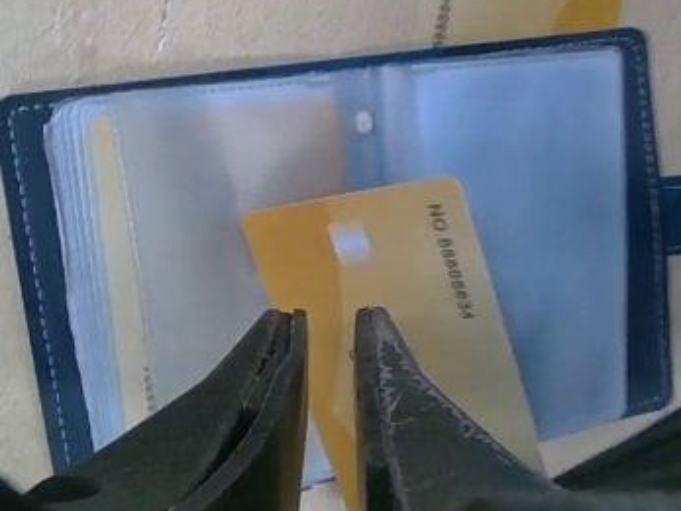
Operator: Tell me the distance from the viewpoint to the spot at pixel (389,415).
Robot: 0.095 m
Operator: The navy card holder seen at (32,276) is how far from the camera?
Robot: 0.192 m
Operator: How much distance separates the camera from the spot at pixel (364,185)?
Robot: 0.201 m
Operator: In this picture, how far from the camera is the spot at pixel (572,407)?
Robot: 0.220 m
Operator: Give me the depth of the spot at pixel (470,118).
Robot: 0.203 m
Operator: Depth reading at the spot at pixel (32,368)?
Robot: 0.197 m
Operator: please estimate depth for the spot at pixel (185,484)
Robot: 0.075 m
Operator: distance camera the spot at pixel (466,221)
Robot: 0.173 m
